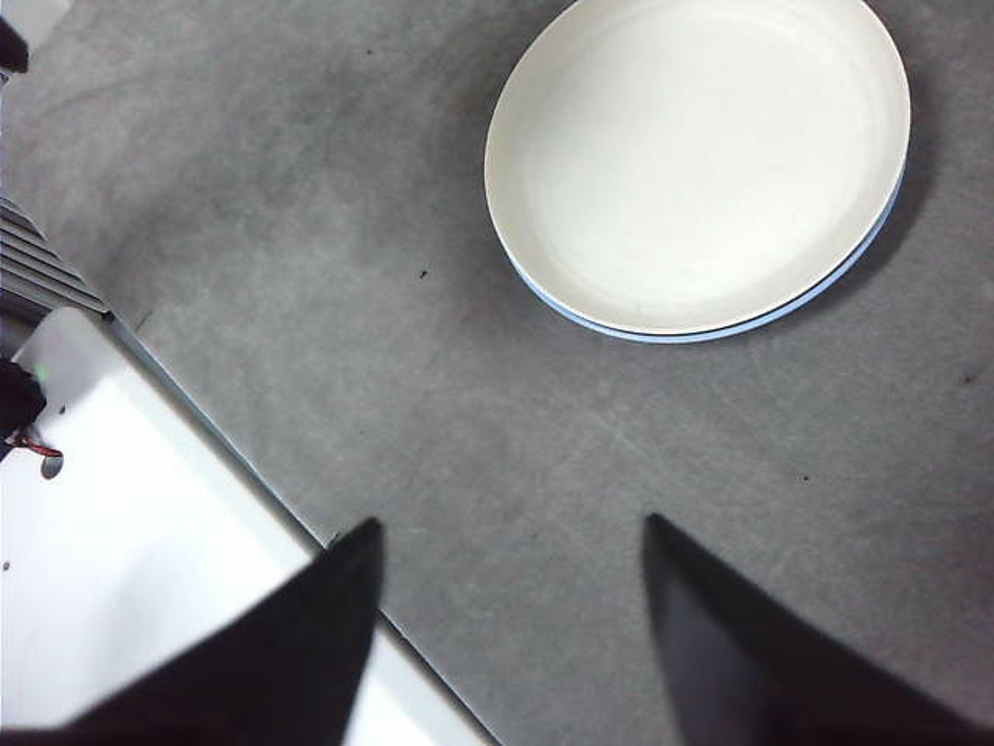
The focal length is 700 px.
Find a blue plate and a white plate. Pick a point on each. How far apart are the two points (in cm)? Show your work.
Blue plate: pixel (707, 333), depth ≈ 32.4 cm
White plate: pixel (699, 156), depth ≈ 36.6 cm
Gap in the image plane ≈ 9.5 cm
Depth gap = 36.6 − 32.4 = 4.2 cm
Straight-line distance = √(gap in the image plane² + depth gap²) = √(9.5² + 4.2²) = 10.4 cm
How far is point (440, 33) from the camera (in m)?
0.463
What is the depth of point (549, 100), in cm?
39.6
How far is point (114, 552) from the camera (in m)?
0.423
